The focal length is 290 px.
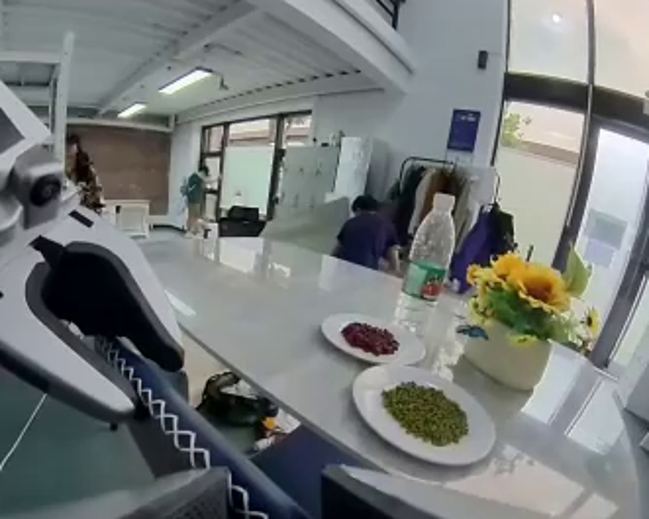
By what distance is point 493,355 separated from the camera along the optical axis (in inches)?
14.91

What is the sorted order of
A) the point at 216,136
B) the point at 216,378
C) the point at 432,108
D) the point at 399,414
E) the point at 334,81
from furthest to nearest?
the point at 216,136, the point at 334,81, the point at 432,108, the point at 216,378, the point at 399,414

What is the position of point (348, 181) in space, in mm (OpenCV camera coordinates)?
(292, -949, 3664)

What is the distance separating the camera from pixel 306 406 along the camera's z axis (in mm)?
270

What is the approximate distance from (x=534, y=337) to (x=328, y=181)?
12.061 ft

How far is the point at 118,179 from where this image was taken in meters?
5.321

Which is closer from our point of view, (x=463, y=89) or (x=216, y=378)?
(x=216, y=378)

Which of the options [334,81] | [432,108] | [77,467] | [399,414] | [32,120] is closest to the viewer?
[32,120]

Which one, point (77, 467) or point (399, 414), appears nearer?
point (399, 414)

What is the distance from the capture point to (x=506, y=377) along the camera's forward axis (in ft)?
1.226

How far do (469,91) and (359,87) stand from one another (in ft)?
4.581

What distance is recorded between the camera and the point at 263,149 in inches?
207.68

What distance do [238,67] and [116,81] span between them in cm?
211.0

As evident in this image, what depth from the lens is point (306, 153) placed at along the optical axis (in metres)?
4.029

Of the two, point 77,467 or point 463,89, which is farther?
point 463,89

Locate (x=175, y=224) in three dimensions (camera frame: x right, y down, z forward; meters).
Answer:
(-3.247, -0.885, 6.100)

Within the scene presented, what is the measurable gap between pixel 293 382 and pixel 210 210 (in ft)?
20.557

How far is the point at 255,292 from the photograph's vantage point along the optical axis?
558mm

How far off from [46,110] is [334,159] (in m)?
5.753

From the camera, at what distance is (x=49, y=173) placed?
4.21 inches

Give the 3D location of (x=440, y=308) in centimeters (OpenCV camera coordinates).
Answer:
(27.5, 10.8, 68.7)

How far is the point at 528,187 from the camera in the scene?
10.208ft

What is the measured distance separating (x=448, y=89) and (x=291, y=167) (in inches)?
87.21
